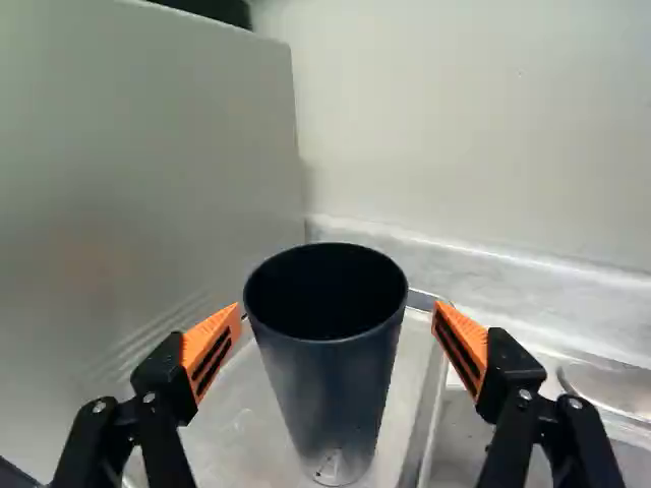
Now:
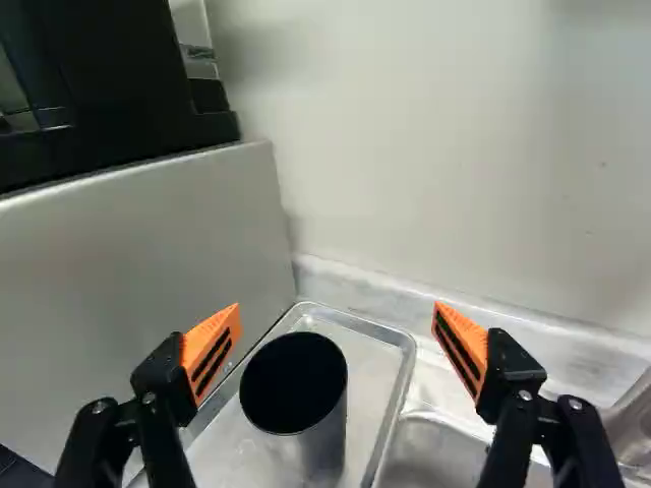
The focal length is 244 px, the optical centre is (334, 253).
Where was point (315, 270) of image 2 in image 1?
[331, 229]
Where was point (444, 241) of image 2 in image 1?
[492, 178]
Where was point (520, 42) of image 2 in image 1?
out of view
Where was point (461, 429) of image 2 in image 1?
hidden
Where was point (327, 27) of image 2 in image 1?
out of view
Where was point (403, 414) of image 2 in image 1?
[445, 386]
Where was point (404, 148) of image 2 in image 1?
[449, 58]
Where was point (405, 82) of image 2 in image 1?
out of view
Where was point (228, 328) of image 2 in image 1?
on the gripper
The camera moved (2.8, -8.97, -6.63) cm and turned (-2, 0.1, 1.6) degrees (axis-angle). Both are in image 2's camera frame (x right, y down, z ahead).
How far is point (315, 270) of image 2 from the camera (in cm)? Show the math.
Match in image 1: (331, 229)
Lens distortion: small
Corrected for the turn = (331, 229) rotated by (2, -0.1, -1.6) degrees = (330, 220)
Shift in y = 220 - 270 = -50 px
Pixels from centre = 220 - 253 = -33 px
Depth = (focal length * move down - pixels from centre * move ahead) / shift = (244 * (-8.97) - (-33) * (-6.63)) / (-50) = (-2188.68 - 218.79) / (-50) = -2407.47 / (-50) = 48.1 cm
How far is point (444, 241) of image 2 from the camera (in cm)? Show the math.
Match in image 1: (492, 178)
Lens distortion: small
Corrected for the turn = (492, 178) rotated by (2, -0.1, -1.6) degrees = (491, 164)
Shift in y = 164 - 241 = -77 px
Pixels from centre = 164 - 253 = -89 px
Depth = (focal length * move down - pixels from centre * move ahead) / shift = (244 * (-8.97) - (-89) * (-6.63)) / (-77) = (-2188.68 - 590.07) / (-77) = -2778.75 / (-77) = 36.1 cm
